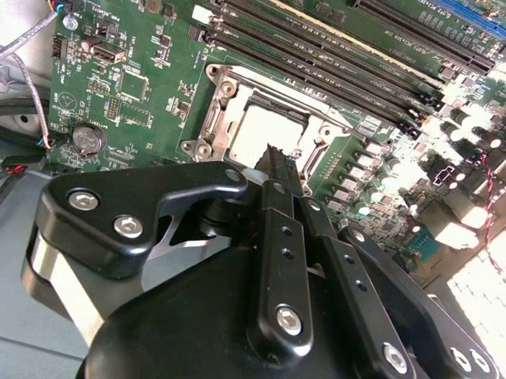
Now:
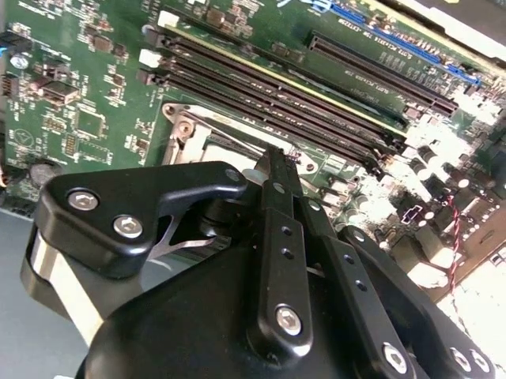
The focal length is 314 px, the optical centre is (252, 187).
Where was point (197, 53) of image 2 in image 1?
[244, 12]
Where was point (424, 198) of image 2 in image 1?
[455, 161]
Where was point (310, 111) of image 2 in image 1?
[349, 72]
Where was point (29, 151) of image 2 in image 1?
[72, 115]
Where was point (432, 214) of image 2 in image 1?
[463, 175]
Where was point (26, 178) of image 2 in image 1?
[67, 143]
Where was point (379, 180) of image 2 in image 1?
[414, 139]
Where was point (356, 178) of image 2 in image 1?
[390, 141]
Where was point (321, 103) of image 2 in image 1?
[360, 63]
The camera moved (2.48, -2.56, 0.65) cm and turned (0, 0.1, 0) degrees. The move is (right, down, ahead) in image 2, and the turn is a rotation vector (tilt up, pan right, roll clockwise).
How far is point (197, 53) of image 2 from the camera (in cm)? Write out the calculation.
Match in image 1: (244, 12)
Lens distortion: small
With the camera's turn undone = (244, 12) rotated by (0, -0.1, 0) degrees = (243, 12)
Parallax in x = 243 - 197 = 46 px
Pixels from centre = 243 - 252 = -9 px
Depth = (focal length * move right - pixels from centre * move ahead) / parallax = (314 * 2.48 - (-9) * 0.65) / 46 = (778.72 - (-5.85)) / 46 = 784.57 / 46 = 17.1 cm
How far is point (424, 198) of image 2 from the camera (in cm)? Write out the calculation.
Match in image 1: (455, 161)
Lens distortion: small
With the camera's turn undone = (455, 161) rotated by (0, -0.1, 0) degrees = (454, 161)
Parallax in y = 161 - 198 = -37 px
Pixels from centre = 161 - 187 = -26 px
Depth = (focal length * move down - pixels from centre * move ahead) / parallax = (314 * (-2.56) - (-26) * 0.65) / (-37) = (-803.84 - (-16.9)) / (-37) = -786.94 / (-37) = 21.3 cm
